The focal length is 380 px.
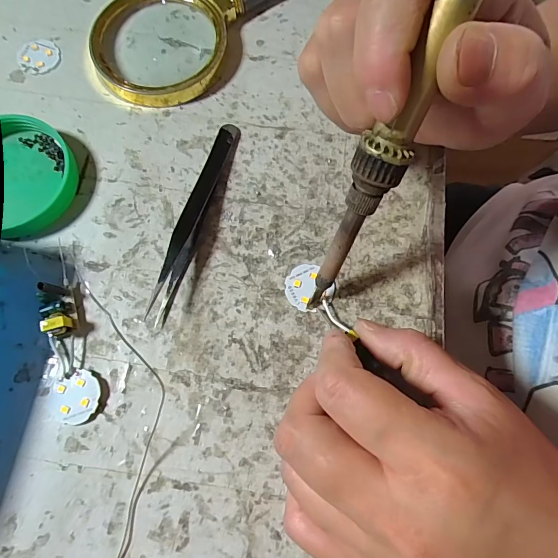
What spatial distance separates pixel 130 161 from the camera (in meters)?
0.203

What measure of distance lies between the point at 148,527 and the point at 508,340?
246 mm

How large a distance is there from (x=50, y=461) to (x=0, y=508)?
0.083 ft

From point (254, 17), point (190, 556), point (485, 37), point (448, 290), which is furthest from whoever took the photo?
point (448, 290)

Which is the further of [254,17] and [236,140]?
[254,17]

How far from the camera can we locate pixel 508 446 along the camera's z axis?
12.1cm

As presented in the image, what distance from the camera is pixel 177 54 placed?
221 millimetres

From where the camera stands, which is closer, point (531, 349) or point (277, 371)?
point (277, 371)

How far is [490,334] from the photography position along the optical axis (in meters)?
0.269

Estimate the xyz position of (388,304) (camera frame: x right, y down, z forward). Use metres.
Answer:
(0.054, 0.013, 0.185)

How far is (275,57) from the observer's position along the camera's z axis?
225mm

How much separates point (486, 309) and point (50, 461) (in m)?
0.280

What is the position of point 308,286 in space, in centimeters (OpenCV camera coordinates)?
(1.5, 0.3, 18.6)

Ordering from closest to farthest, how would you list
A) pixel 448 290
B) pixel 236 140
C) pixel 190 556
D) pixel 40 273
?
pixel 190 556 → pixel 40 273 → pixel 236 140 → pixel 448 290

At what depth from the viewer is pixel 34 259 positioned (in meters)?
0.189

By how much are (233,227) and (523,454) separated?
151mm

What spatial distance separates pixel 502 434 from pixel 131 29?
0.273m

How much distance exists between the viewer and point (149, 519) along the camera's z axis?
0.158 metres

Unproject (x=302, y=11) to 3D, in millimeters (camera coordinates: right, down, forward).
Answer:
(14, -168, 236)

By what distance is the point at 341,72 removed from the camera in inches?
4.77

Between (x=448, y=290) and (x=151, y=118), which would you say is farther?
(x=448, y=290)

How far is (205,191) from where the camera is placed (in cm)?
19.5

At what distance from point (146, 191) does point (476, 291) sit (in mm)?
248
